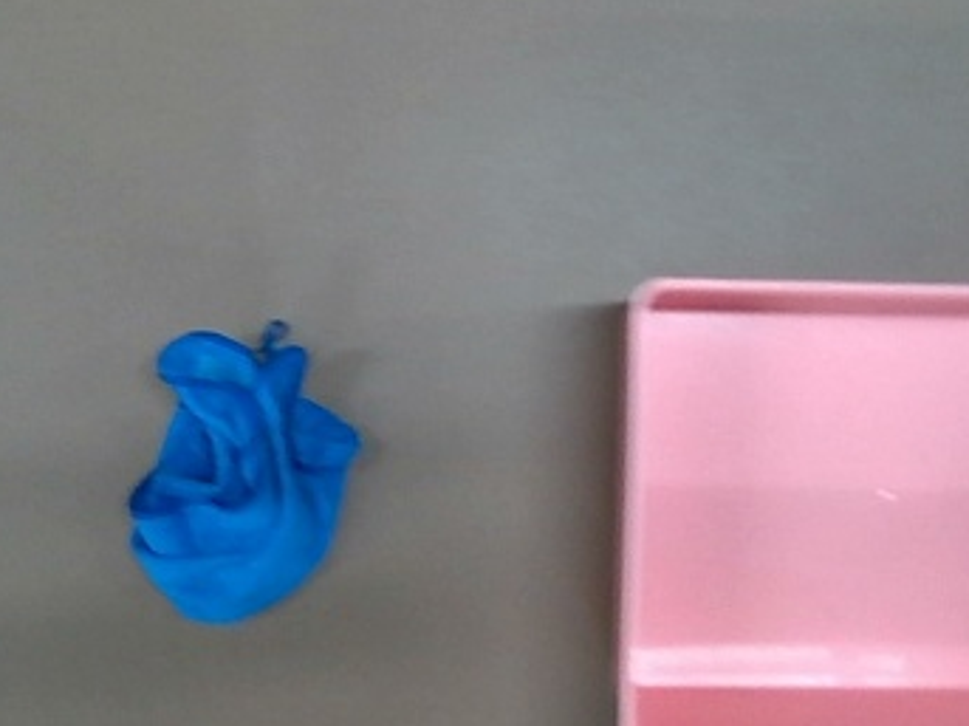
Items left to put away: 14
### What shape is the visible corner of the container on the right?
A slightly rounded right angle

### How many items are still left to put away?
14 items

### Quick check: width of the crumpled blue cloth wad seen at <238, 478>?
About 10.4 cm

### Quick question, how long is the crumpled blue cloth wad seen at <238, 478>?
About 16.7 cm

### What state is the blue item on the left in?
It is crumpled up and lying on the grey surface.

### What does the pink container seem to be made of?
Smooth plastic

